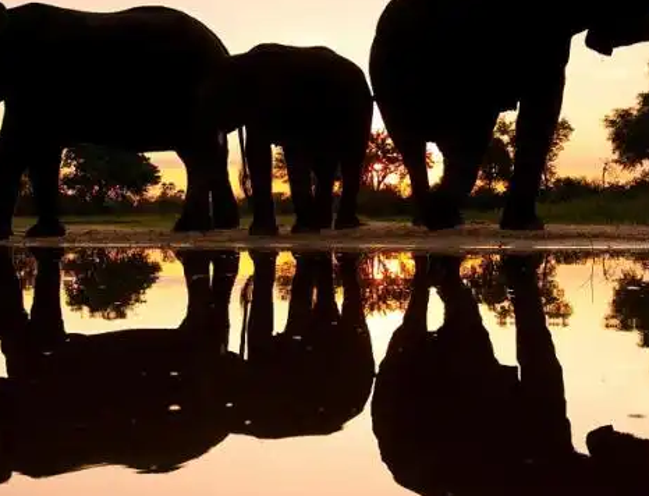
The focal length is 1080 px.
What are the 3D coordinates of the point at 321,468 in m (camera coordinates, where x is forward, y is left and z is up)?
(2.74, 0.01, -0.56)

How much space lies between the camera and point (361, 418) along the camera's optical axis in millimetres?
3336

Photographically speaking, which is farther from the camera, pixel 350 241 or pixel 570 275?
pixel 350 241

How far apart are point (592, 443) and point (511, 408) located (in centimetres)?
46

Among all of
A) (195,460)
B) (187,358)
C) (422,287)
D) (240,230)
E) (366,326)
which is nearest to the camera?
(195,460)

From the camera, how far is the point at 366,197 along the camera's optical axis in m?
28.5

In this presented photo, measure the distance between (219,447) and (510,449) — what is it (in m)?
0.79

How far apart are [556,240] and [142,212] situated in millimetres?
26611

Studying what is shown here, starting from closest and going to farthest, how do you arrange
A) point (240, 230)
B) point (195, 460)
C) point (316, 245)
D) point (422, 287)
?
point (195, 460)
point (422, 287)
point (316, 245)
point (240, 230)

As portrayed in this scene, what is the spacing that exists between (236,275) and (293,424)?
5684 mm

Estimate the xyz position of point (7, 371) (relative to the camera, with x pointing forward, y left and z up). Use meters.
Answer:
(4.16, 1.22, -0.48)

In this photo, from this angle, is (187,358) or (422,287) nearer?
(187,358)

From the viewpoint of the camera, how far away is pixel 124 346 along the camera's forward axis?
15.9ft

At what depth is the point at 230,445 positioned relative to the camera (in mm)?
2985

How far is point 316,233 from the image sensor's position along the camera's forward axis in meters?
15.8

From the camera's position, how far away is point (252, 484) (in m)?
2.58

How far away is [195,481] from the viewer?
102 inches

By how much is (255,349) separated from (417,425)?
5.39 ft

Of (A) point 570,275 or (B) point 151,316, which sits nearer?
(B) point 151,316

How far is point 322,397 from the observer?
145 inches

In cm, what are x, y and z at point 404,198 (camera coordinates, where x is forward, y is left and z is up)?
(2826, -210, 129)

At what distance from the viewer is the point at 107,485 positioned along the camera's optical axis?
2.56 metres

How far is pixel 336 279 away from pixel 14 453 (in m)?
5.52
